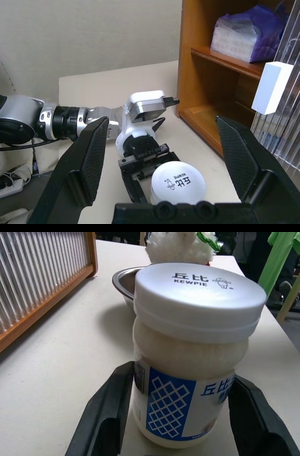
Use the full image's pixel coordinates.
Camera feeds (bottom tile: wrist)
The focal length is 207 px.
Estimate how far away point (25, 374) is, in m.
0.172
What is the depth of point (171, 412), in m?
0.099
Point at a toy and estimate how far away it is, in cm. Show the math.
Location: (178, 244)
Edges: (146, 247), (213, 248)
Apparent size = sqrt((213 - 146)**2 + (248 - 247)**2) = 67 px
Actual size ~ 7.1 cm
Depth = focal length * actual size / apparent size = 207 * 7.1 / 67 = 21.9 cm
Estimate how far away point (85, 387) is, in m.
0.167
